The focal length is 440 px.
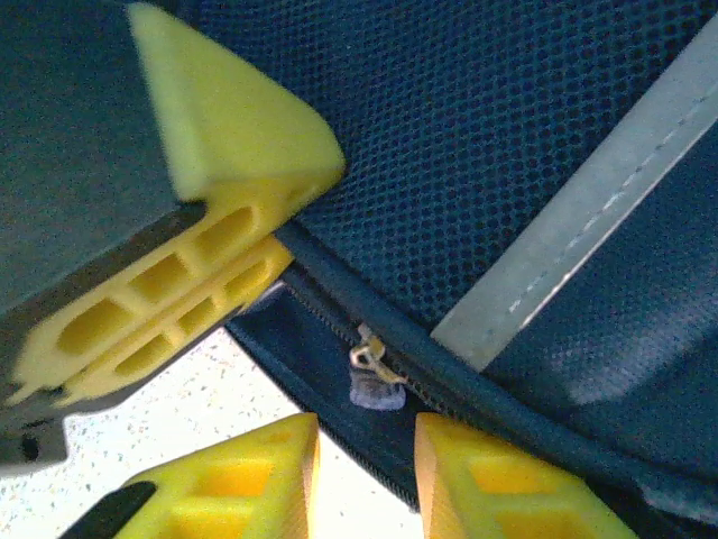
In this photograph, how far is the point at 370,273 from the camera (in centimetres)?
7.9

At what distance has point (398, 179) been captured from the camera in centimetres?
7.9

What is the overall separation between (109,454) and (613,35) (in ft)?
0.89

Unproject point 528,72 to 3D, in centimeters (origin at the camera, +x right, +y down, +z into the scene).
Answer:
(2.8, -3.3, 7.2)

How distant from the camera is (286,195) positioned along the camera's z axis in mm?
73

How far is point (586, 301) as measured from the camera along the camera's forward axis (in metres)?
0.07

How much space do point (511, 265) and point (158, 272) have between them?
0.05 meters

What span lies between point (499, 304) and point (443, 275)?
0.40 inches

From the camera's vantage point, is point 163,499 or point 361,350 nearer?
point 163,499

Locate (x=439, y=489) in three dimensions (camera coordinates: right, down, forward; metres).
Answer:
(0.012, 0.033, 0.068)

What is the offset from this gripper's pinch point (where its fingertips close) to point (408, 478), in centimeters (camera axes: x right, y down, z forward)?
(1.0, 1.6, 1.4)

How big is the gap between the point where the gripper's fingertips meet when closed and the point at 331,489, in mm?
108

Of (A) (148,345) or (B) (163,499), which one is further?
(A) (148,345)

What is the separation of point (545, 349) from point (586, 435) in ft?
0.05

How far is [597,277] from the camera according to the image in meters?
0.07

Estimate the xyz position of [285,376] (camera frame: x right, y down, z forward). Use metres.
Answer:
(-0.022, 0.030, 0.130)

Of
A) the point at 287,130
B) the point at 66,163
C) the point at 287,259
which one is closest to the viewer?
the point at 66,163

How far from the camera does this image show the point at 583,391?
7.1 cm

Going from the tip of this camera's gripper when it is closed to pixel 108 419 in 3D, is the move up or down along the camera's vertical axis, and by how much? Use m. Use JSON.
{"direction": "down", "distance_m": 0.043}

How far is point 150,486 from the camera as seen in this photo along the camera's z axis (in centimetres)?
6.3

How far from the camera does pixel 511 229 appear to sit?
7.1 cm

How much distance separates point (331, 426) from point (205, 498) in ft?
0.20

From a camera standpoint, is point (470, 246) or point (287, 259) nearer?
point (470, 246)

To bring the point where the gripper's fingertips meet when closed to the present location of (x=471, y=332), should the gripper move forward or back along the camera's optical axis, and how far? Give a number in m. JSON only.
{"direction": "back", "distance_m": 0.021}

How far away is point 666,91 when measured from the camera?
6.3 centimetres

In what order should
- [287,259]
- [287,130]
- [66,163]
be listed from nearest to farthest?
[66,163] < [287,130] < [287,259]
